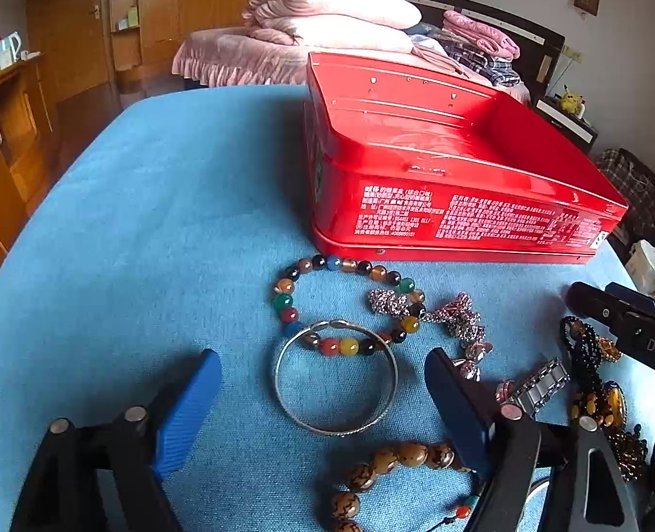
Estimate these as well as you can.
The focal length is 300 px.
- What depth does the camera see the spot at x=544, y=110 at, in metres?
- 1.428 m
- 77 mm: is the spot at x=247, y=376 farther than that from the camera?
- yes
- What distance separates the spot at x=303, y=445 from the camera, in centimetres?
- 9.8 cm
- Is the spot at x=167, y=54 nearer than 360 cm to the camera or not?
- yes
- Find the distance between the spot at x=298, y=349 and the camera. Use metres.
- 0.125 m
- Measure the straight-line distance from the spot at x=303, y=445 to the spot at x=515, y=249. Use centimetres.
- 16.6 cm
